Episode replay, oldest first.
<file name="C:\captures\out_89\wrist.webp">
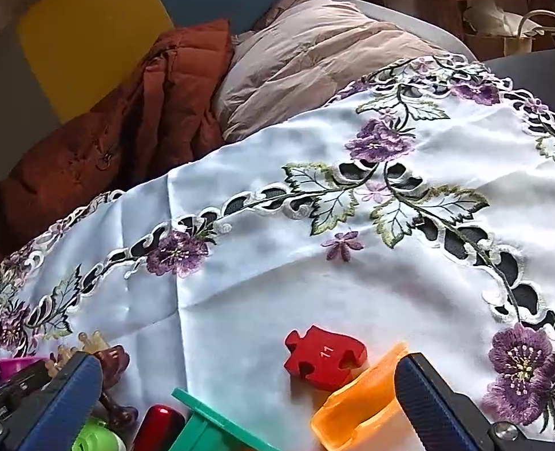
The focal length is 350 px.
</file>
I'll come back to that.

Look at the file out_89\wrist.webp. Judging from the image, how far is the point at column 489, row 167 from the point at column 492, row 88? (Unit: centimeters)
14.2 centimetres
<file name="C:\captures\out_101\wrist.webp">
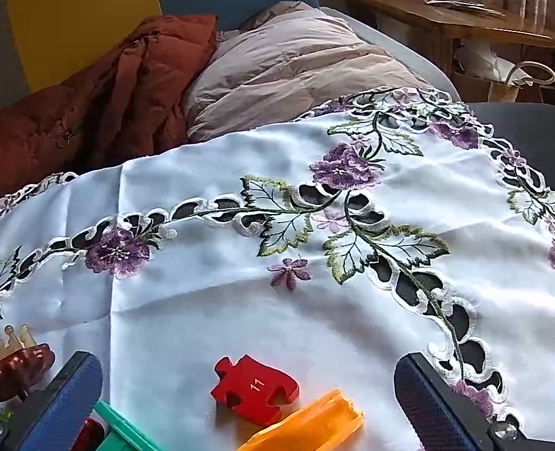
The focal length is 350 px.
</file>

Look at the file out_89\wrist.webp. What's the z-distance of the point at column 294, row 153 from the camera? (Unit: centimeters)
34.5 centimetres
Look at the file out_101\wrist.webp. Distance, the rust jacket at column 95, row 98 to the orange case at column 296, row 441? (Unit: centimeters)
60.9 centimetres
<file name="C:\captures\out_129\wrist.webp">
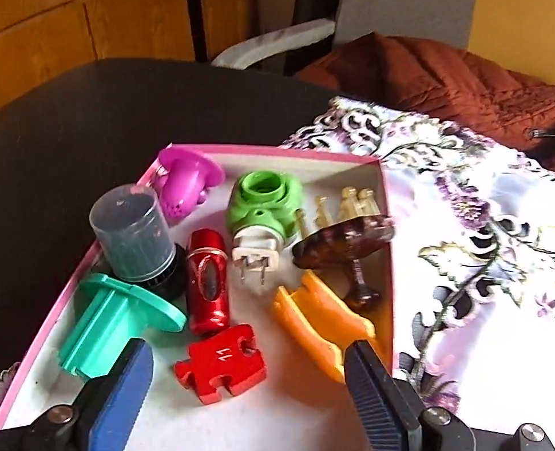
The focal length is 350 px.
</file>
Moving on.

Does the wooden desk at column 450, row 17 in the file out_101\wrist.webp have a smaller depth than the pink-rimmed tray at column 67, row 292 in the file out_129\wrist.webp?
Nope
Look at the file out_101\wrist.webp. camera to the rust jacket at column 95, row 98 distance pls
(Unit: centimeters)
53.8 centimetres
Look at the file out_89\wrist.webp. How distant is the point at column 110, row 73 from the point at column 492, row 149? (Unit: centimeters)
82.1 centimetres
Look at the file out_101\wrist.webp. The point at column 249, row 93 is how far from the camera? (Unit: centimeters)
47.4 centimetres
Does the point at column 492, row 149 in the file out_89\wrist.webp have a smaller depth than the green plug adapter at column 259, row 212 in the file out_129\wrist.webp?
Nope
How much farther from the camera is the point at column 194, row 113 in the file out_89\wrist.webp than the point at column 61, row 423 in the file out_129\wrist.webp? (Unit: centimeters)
49.3 centimetres
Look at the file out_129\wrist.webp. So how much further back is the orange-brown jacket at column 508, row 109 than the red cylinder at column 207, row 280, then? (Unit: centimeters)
32.3 centimetres
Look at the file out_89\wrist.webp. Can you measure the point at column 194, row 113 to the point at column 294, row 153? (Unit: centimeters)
28.4 centimetres
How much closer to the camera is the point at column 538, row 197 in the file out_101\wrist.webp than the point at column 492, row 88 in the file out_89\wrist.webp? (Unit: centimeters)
5.1 centimetres
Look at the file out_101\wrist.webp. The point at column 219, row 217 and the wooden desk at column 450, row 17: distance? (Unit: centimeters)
77.9 centimetres
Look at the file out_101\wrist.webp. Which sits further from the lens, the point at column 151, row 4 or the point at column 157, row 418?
The point at column 151, row 4
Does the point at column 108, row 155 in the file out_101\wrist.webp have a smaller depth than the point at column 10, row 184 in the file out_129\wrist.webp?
Nope
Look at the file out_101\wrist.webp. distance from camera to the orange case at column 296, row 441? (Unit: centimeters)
16.0 centimetres
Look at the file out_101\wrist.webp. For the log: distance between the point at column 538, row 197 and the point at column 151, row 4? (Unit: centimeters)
81.8 centimetres
